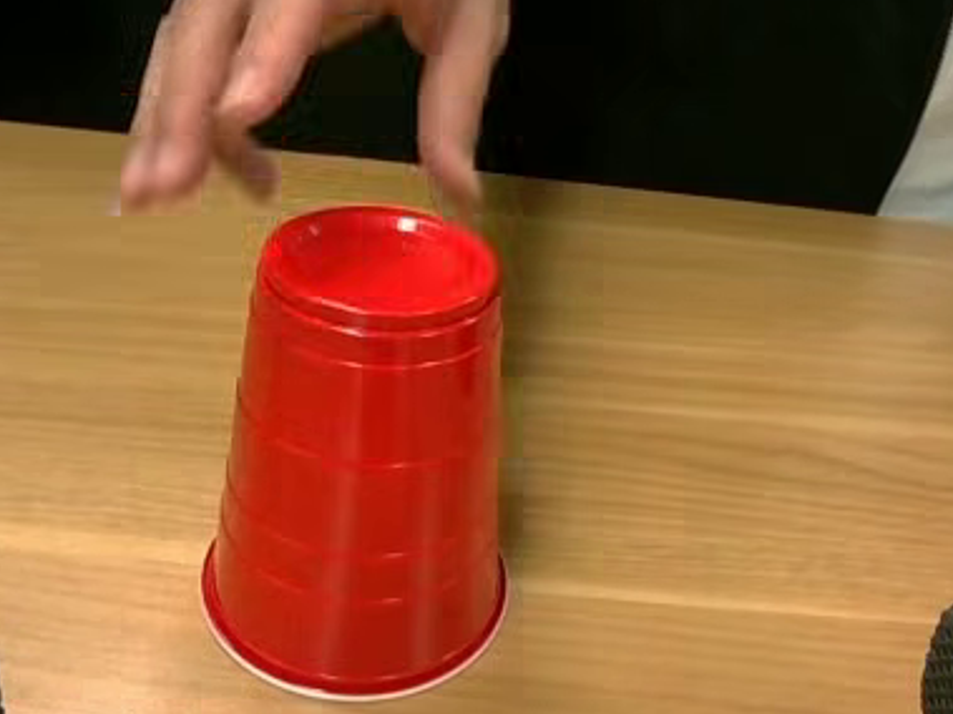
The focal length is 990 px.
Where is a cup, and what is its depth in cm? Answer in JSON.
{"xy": [355, 569], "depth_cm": 25.2}
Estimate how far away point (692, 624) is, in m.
0.306
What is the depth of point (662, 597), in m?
0.315
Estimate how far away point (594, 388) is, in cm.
41.5
